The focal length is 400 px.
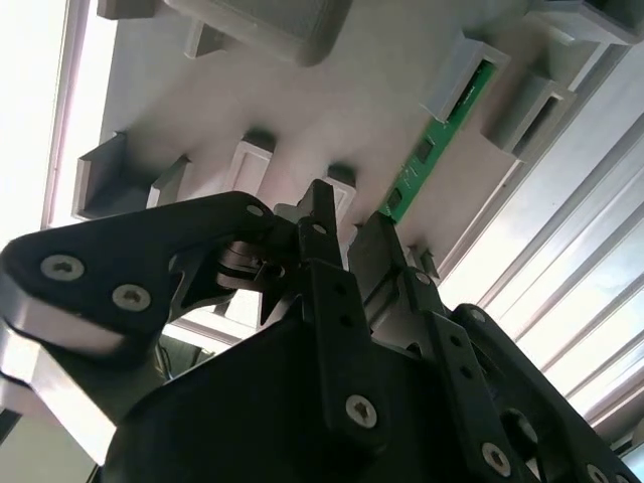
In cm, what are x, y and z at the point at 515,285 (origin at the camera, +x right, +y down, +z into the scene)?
(12.8, 3.1, 26.1)

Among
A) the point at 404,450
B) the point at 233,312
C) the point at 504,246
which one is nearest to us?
the point at 404,450

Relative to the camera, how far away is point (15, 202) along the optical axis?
0.239 metres

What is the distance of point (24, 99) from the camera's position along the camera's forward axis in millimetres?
207

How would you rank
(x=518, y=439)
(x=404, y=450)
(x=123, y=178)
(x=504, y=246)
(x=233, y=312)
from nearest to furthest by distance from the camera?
(x=404, y=450), (x=518, y=439), (x=123, y=178), (x=504, y=246), (x=233, y=312)

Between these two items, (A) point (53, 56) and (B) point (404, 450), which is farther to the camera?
(A) point (53, 56)

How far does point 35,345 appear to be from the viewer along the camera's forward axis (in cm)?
6.7

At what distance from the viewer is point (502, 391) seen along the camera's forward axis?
104 millimetres

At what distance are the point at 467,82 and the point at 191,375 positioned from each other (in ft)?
0.529

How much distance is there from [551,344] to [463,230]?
12.8 cm

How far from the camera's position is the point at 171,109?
200mm

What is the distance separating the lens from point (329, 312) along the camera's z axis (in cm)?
8.5

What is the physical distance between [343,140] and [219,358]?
0.156 meters

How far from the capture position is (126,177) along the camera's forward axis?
0.710 feet

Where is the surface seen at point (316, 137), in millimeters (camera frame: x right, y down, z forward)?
(-2, -52, 206)

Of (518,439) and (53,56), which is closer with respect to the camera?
(518,439)

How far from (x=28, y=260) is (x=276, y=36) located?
57mm

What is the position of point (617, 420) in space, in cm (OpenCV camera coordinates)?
(24.6, 15.0, 32.7)

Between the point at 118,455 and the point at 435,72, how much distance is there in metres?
0.193

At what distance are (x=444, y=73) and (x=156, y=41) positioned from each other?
135 millimetres

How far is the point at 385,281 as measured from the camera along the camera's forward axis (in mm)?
128

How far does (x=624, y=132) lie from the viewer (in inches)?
8.17
